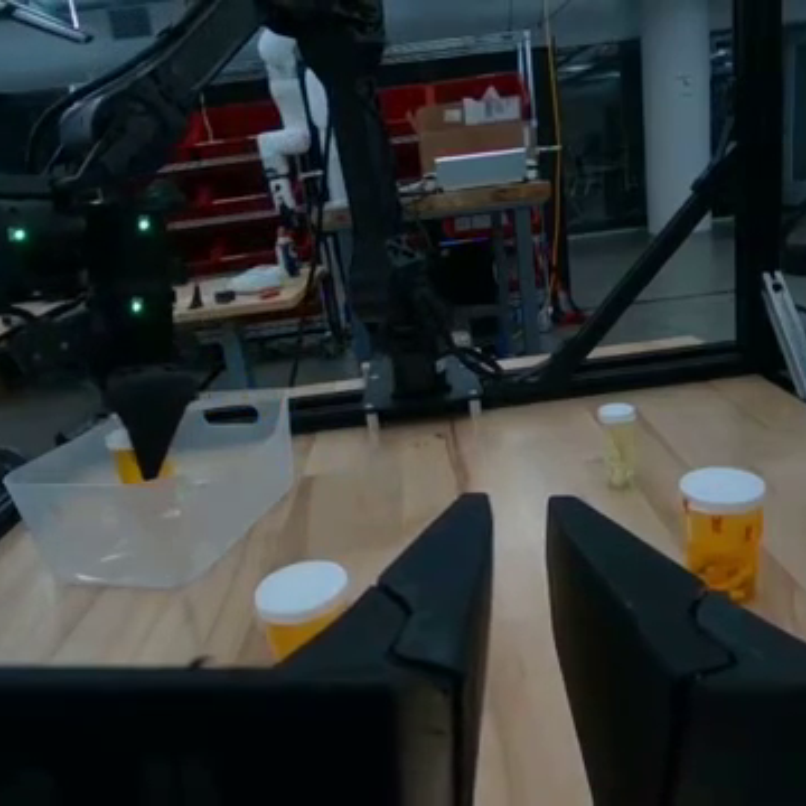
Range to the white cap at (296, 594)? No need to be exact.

Approx. 0.35 m

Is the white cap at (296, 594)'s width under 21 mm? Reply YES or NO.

NO

